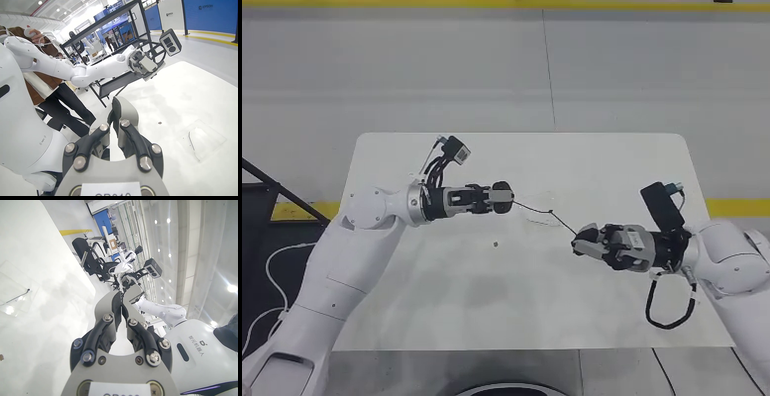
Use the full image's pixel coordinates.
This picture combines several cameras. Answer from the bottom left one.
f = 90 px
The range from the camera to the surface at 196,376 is twenty-seven centimetres.
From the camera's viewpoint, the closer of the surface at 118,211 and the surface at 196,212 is the surface at 196,212.
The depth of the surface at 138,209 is four hundred twenty-one centimetres.
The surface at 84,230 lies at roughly three hundred centimetres from the camera.
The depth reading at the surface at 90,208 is three hundred ninety-nine centimetres.
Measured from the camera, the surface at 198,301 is three hundred ninety-seven centimetres away.
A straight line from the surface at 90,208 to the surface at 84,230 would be two hundred twenty centimetres long.
